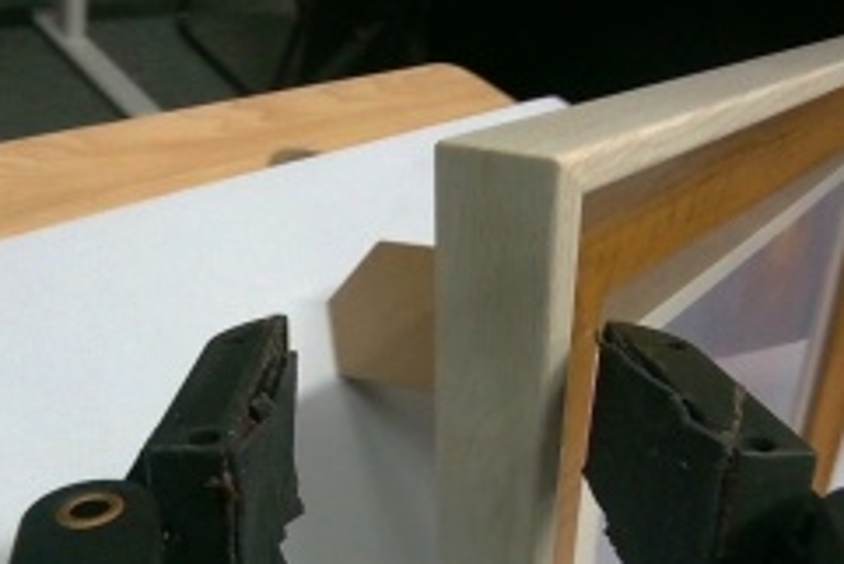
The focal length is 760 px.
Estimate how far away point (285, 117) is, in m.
0.512
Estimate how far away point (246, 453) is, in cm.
7.8
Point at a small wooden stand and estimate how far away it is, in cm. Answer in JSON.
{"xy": [386, 313], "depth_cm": 32.8}
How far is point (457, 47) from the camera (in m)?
1.486
